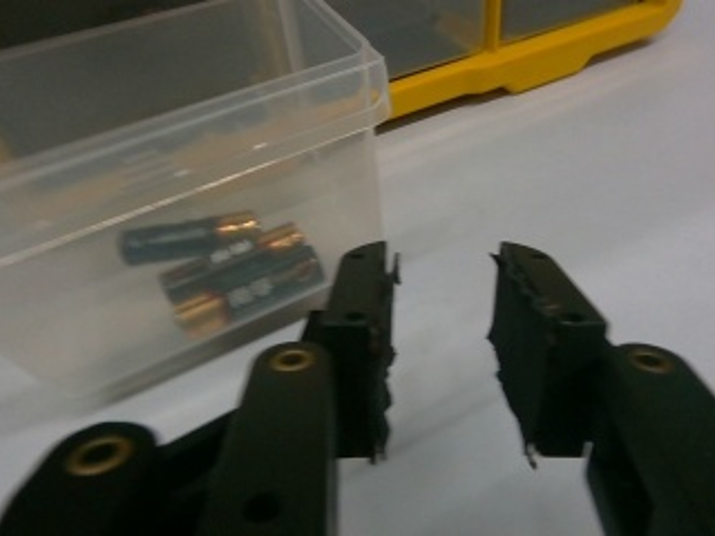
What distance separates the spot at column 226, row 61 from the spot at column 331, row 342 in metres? ~0.184 m.
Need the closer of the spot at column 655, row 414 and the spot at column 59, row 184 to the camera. The spot at column 655, row 414.
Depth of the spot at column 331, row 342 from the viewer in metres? ~0.078 m.
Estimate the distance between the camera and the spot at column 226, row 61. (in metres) ~0.220 m.
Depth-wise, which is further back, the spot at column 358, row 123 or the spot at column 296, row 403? The spot at column 358, row 123.
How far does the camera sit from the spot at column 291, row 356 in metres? ~0.076 m.
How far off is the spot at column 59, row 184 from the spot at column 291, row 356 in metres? ~0.068 m.
